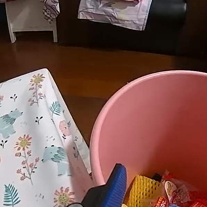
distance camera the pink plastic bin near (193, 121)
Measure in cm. roughly 27.9 cm
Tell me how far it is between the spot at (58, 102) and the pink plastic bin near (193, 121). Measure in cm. roughly 18.8 cm
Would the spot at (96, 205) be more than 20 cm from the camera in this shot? no
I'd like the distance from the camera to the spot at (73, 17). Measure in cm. roughly 116.0 cm
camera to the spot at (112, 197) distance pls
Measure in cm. roughly 9.4 cm
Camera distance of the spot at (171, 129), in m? roughly 0.295 m
